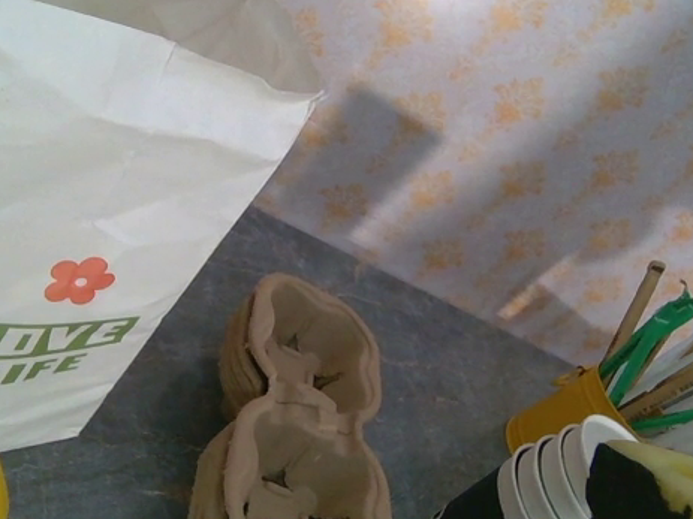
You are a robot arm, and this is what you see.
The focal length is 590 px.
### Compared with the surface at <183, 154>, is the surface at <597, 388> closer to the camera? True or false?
False

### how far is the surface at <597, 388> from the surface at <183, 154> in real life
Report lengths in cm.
Roughly 48.0 cm

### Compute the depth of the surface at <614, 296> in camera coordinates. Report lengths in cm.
Roughly 77.9 cm

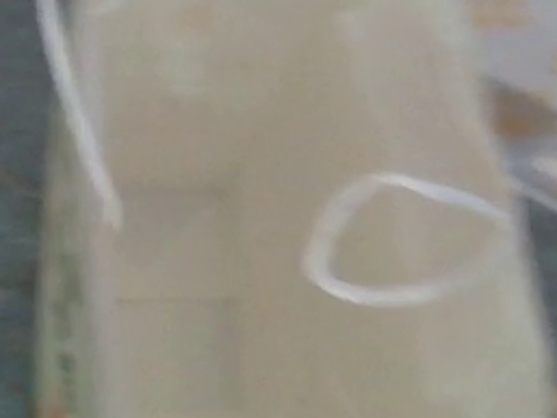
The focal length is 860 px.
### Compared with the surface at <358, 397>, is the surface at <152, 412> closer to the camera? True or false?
False

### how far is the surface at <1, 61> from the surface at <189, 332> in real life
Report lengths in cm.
Roughly 20.8 cm

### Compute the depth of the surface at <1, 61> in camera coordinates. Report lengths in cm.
Roughly 52.0 cm

